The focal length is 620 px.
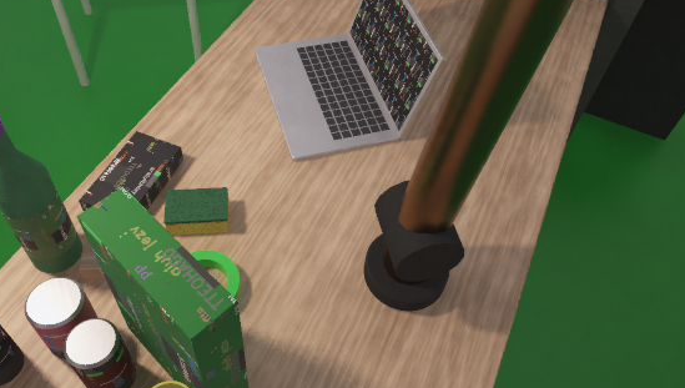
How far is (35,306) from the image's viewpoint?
2.634 ft

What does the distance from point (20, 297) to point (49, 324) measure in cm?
17.3

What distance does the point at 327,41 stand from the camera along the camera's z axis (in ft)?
4.266

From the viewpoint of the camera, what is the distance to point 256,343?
0.911 metres

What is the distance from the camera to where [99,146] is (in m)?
1.882

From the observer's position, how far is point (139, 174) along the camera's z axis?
3.372 feet

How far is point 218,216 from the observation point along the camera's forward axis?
98.8 centimetres

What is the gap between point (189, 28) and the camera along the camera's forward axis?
7.343 ft

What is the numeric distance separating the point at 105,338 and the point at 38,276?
0.250 metres

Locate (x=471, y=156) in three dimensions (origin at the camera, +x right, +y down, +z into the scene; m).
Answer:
(0.147, -0.043, 0.706)

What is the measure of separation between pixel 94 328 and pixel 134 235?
0.622 ft

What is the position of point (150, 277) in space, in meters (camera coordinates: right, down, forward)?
(-0.197, 0.085, 0.636)

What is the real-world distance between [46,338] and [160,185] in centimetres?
31.6

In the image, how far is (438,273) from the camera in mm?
897

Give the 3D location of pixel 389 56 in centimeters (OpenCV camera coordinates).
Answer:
(9.1, -26.3, 116.6)

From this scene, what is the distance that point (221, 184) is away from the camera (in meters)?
1.075
